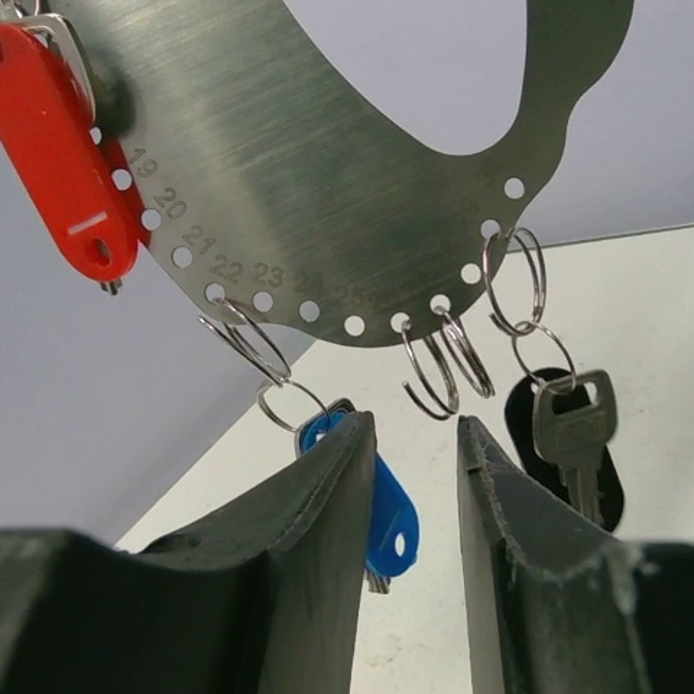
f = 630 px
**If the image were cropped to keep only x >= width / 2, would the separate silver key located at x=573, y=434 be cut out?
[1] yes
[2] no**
[2]

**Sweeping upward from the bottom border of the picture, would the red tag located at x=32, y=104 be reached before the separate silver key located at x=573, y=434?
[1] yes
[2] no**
[2]

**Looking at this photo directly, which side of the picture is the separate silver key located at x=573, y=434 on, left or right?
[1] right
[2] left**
[1]

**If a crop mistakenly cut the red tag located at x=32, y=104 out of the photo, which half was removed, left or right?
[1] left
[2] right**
[1]

